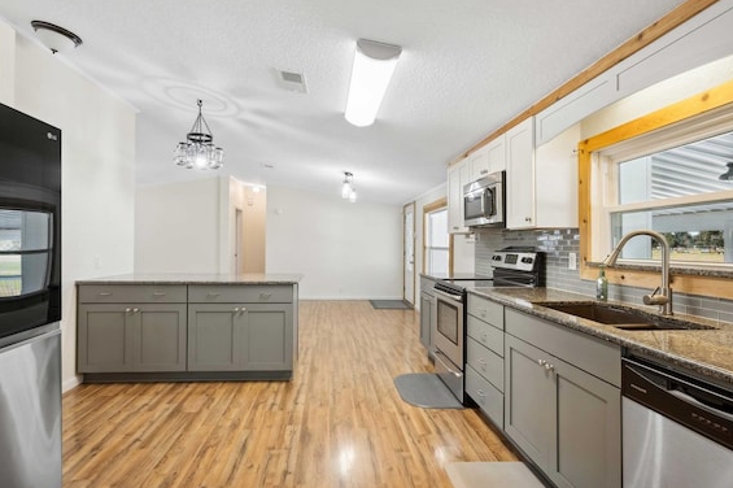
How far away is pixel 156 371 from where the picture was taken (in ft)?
9.60

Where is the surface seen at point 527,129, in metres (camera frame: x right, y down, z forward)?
(1.15, -0.82, 2.59)

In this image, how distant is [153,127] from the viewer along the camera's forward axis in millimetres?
4232

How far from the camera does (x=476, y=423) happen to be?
2.40m

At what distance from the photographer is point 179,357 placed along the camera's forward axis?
2938 millimetres

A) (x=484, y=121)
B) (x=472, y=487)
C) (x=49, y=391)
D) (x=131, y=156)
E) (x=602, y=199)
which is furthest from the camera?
(x=131, y=156)

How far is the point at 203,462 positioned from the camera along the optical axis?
1858 millimetres

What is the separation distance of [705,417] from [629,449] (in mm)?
323

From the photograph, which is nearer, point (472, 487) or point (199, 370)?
point (472, 487)

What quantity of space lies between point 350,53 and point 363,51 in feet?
0.77

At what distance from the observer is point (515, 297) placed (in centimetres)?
215

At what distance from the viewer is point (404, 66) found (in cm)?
224

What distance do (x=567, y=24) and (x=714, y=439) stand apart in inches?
67.9

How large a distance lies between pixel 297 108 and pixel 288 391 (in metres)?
2.46

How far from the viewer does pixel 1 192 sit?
1.24 m

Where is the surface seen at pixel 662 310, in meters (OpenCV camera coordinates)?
(1.38, 0.32, 1.71)

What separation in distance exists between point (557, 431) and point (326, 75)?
8.10 ft

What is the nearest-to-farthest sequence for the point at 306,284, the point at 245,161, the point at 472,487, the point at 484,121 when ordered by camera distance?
the point at 472,487
the point at 484,121
the point at 245,161
the point at 306,284

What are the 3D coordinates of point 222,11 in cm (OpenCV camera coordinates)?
(-78, -126, 189)

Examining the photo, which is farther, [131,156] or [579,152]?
[131,156]

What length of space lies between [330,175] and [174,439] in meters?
4.58

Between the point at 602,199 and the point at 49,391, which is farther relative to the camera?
the point at 602,199

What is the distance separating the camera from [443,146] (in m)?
3.66
